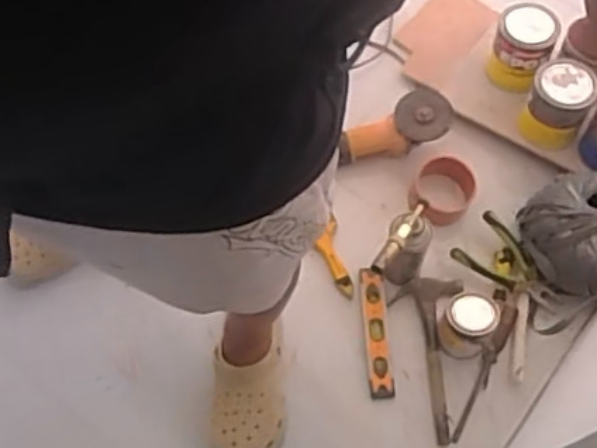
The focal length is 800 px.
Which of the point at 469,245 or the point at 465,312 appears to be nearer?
the point at 465,312

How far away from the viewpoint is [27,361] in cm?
130.4

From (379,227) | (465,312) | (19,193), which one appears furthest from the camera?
(379,227)

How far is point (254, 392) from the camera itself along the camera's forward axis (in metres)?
1.225

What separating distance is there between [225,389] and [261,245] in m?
0.703

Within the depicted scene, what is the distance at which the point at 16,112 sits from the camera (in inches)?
17.91

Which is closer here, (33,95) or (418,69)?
(33,95)

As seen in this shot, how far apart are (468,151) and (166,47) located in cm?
106.3

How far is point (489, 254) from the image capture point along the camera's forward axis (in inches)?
54.53

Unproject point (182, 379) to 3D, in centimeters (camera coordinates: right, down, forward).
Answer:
(-19.1, 25.5, 130.9)

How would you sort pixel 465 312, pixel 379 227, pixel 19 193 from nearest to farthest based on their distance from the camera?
pixel 19 193
pixel 465 312
pixel 379 227

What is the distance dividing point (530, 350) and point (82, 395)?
28.48 inches

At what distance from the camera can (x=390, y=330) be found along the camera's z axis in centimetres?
130.6

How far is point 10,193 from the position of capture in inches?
17.88

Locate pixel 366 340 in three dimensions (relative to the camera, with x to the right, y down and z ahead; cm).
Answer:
(11.1, 18.9, 129.9)

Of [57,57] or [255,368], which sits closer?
[57,57]

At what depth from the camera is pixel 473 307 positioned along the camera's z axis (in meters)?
1.208

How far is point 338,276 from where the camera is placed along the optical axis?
1.334 meters

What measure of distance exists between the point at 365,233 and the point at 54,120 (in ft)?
3.118

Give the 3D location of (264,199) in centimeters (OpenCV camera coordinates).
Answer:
(-2.1, -1.5, 48.6)

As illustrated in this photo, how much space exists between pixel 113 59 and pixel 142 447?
35.97 inches

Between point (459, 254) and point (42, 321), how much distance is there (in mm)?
705

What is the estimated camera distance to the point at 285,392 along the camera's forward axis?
1280 mm
